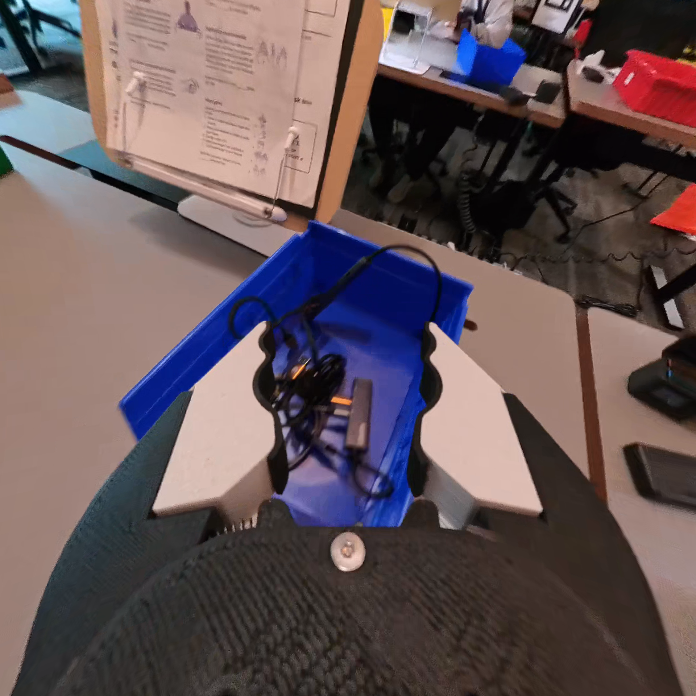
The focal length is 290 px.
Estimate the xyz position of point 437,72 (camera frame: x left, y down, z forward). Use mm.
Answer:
(-378, -1160, 1230)

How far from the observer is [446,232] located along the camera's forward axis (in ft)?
5.984

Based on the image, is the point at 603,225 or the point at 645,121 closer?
the point at 645,121

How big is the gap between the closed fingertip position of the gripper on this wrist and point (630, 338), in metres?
0.563

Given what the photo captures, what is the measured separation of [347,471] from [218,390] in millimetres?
240

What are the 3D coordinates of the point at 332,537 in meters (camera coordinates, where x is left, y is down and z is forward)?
(0.003, 0.033, 0.052)

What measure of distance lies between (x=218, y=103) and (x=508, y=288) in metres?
0.486

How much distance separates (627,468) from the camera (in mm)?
348

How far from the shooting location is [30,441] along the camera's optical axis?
0.899 feet

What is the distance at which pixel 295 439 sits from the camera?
308mm

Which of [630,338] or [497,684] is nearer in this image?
[497,684]

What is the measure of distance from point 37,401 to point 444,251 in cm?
59.1

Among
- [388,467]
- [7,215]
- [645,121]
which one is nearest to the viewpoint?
[388,467]

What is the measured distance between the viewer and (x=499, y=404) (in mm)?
84

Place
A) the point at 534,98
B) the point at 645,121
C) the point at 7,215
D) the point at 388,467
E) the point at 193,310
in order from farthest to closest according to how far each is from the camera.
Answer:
the point at 534,98 → the point at 645,121 → the point at 7,215 → the point at 193,310 → the point at 388,467

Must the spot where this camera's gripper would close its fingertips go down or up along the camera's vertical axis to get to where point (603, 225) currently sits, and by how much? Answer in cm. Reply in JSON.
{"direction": "up", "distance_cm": 90.5}

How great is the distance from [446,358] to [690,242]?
3.457 meters

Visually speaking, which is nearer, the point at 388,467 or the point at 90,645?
the point at 90,645

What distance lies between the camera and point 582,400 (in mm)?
391

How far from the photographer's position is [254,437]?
7.4 centimetres

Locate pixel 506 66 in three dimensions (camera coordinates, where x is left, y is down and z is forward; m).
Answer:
(-0.649, -1.147, 1.192)

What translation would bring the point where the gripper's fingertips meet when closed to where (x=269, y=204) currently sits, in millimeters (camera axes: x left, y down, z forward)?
(95, -159, 201)

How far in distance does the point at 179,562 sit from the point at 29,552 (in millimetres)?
316

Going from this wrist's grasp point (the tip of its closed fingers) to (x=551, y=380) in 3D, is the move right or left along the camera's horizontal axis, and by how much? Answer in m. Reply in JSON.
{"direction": "right", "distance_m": 0.280}

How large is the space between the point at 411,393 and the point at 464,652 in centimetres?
30.4

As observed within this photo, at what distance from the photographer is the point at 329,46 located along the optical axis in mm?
286

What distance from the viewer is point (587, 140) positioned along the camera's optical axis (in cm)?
119.5
